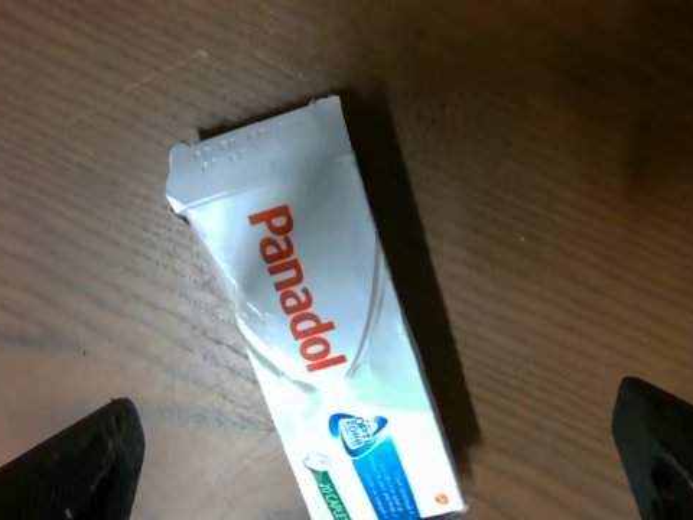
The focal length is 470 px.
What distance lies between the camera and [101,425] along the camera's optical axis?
84 mm

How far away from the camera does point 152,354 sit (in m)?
0.169

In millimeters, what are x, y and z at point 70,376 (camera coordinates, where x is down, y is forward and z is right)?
(43, 177, -102)

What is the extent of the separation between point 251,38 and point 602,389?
15.7 cm

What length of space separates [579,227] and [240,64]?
110 mm

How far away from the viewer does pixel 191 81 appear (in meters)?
0.135

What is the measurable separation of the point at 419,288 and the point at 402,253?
0.51 inches

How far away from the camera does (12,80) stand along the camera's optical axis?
0.461ft

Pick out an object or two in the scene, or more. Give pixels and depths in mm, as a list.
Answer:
- white Panadol box [324, 367]: 130 mm

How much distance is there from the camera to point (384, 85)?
13.0 centimetres

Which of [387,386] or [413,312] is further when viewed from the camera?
[413,312]

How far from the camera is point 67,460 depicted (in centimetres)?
7.4

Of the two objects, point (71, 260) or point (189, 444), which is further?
point (189, 444)

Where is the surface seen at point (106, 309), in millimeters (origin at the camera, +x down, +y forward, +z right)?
(17, 165, -83)

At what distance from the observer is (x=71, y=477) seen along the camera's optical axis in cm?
7.5

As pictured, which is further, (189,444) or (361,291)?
(189,444)

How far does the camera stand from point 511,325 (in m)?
0.150

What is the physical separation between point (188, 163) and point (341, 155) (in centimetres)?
4.0
